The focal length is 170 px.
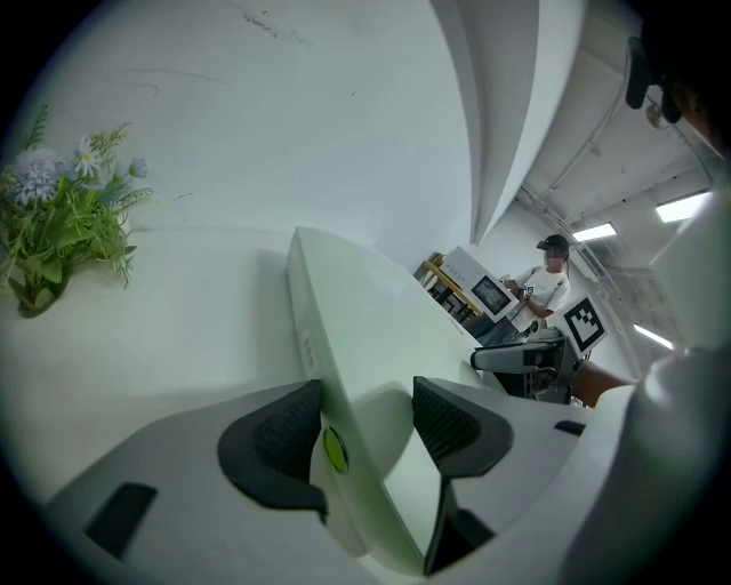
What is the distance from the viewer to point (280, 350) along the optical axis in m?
0.147

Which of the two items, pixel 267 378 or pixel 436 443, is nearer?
pixel 436 443

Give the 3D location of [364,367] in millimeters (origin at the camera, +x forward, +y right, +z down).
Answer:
(97, 0, 44)

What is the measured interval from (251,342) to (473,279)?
1.428 metres

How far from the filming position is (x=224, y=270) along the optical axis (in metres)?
0.173

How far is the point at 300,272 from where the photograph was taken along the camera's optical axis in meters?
0.135

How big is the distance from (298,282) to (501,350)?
0.230 metres

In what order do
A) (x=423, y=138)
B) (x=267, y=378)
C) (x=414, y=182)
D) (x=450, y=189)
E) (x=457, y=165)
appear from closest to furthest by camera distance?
(x=267, y=378)
(x=423, y=138)
(x=414, y=182)
(x=457, y=165)
(x=450, y=189)

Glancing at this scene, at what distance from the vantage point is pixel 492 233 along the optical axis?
3.796 m

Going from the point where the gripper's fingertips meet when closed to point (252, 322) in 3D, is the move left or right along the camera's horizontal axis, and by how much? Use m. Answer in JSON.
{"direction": "left", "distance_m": 0.117}

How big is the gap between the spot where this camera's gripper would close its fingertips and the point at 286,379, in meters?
0.080

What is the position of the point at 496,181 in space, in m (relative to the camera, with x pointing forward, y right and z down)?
(0.844, 0.861, -0.736)

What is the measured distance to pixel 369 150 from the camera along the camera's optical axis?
0.297 meters

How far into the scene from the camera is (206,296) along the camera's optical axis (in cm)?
13.5

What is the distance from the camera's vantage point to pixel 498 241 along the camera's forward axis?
3.768m

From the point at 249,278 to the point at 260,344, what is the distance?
0.308 feet

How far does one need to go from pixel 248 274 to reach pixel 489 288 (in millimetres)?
1435

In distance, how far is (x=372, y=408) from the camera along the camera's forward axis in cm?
8.1

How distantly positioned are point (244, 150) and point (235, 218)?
105 mm

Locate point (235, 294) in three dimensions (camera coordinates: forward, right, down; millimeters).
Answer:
(160, -138, 1)

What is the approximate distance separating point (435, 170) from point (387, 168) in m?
0.274

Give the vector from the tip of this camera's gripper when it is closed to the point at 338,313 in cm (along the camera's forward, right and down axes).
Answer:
(0.4, -2.5, -4.0)

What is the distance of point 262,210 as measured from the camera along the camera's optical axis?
0.248m

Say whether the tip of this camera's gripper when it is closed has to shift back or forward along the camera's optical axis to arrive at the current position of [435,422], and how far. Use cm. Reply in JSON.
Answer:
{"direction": "back", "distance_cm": 4.4}

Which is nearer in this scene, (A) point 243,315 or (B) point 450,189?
(A) point 243,315

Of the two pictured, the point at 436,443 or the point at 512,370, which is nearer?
the point at 436,443

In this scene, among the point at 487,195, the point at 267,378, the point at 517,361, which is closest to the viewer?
the point at 267,378
